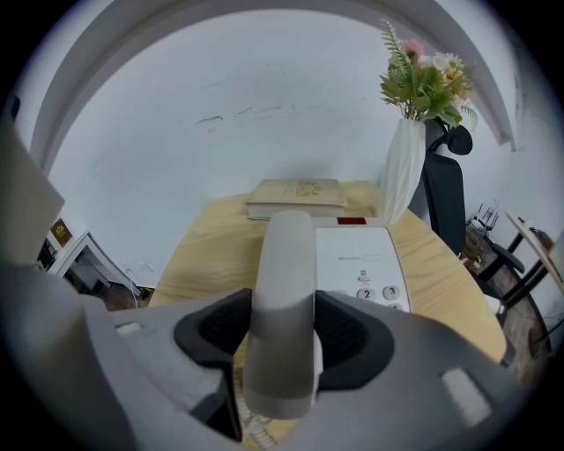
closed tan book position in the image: (297,196)
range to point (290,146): 37.6 cm
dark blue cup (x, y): not found
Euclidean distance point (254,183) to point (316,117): 28.9 cm
